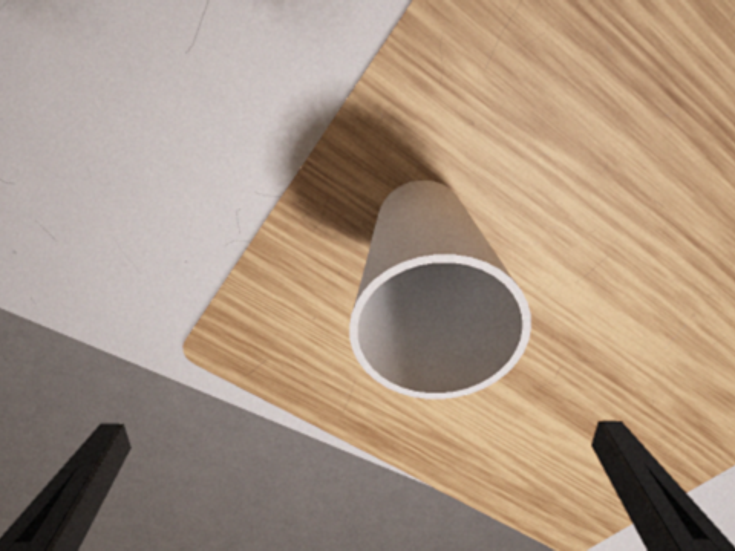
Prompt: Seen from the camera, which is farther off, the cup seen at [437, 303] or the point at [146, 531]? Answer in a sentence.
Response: Between the cup seen at [437, 303] and the point at [146, 531], the one lying at greater depth is the point at [146, 531].

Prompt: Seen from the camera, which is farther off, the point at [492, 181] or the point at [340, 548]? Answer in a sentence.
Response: Between the point at [492, 181] and the point at [340, 548], the one lying at greater depth is the point at [340, 548].

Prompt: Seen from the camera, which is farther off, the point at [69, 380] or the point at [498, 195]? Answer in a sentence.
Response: Between the point at [69, 380] and the point at [498, 195], the one lying at greater depth is the point at [69, 380].

